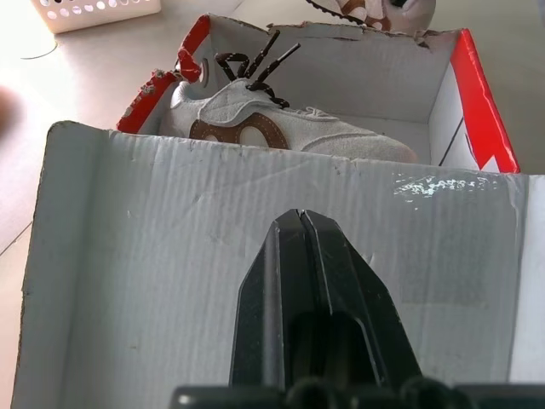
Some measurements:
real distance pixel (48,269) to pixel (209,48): 7 inches.
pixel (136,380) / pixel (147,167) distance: 3 inches.
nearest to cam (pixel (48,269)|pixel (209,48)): Pixel (48,269).
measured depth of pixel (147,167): 5 inches.
